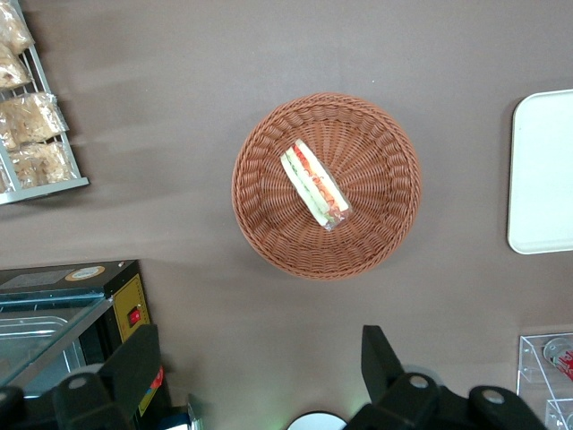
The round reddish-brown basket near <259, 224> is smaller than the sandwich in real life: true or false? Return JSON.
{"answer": "false"}

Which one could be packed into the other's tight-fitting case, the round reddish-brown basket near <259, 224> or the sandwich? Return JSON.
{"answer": "the sandwich"}

